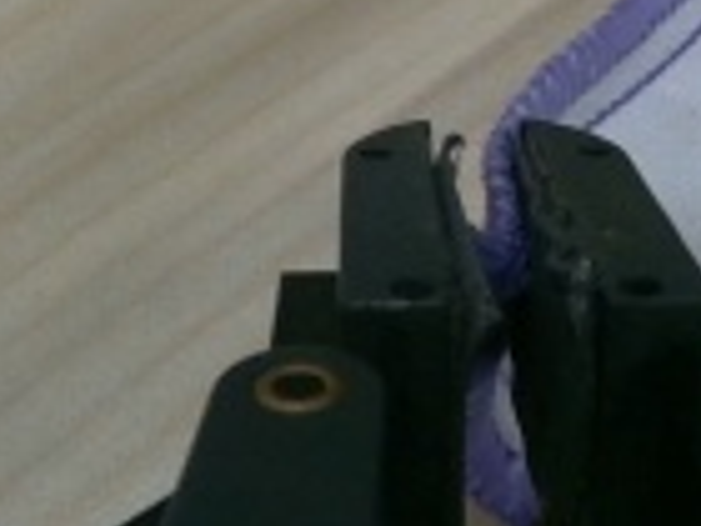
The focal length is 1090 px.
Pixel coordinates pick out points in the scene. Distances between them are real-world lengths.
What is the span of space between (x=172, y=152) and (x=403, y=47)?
3.6 cm

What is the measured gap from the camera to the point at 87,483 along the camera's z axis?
12.9 centimetres

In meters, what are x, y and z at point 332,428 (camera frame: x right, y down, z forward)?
(-0.001, 0.010, 0.066)

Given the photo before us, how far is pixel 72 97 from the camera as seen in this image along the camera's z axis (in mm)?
151

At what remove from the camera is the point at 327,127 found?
14.9cm

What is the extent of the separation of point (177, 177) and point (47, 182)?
0.02 metres

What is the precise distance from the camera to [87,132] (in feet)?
0.49

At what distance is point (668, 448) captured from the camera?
0.07 m

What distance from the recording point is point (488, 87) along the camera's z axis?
5.97 inches

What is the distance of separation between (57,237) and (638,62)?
0.275 feet

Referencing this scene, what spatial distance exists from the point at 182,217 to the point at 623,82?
0.211 ft

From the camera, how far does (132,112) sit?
15.0 cm

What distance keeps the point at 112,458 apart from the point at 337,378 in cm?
6.7

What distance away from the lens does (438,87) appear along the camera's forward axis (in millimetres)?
151

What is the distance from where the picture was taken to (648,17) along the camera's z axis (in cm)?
15.7

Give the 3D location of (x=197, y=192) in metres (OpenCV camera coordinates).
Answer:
(-0.020, -0.010, 0.145)

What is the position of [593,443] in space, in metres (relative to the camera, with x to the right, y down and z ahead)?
(0.016, 0.012, 0.072)

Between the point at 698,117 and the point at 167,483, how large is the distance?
8.5 centimetres
